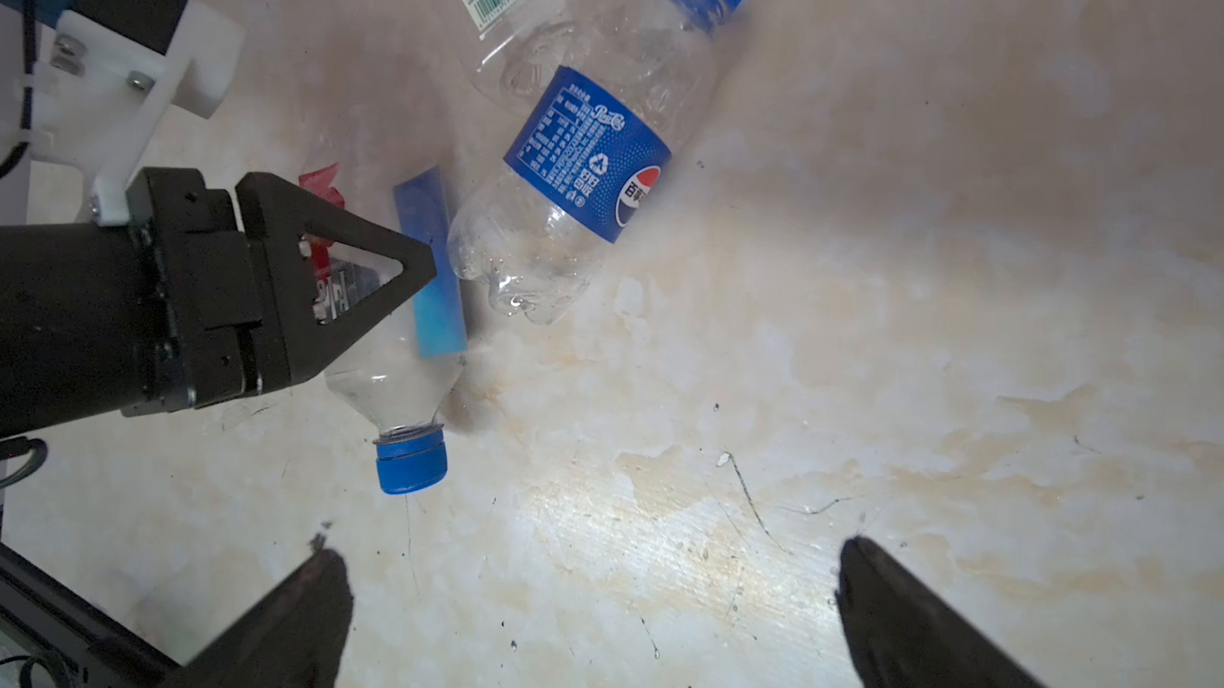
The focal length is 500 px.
If the blue cap at (408,467) gets towed away from the middle of the image, which side goes last, left or right?
A) left
B) right
B
If you cropped rows off the bottom of the photo one at a time, which of the blue cap at (408,467) or the blue-labelled cola bottle at (588,167) would disappear first?
A) the blue cap
B) the blue-labelled cola bottle
A
If the image were displayed upside down on a monitor, which of the blue cap at (408,467) or the blue-labelled cola bottle at (588,167) would a viewer see further down the screen?
A) the blue-labelled cola bottle
B) the blue cap
A
Would a gripper starting at the left edge of the image have less or more risk of hitting the blue cap at (408,467) than one at the right edge?
A) less
B) more
B
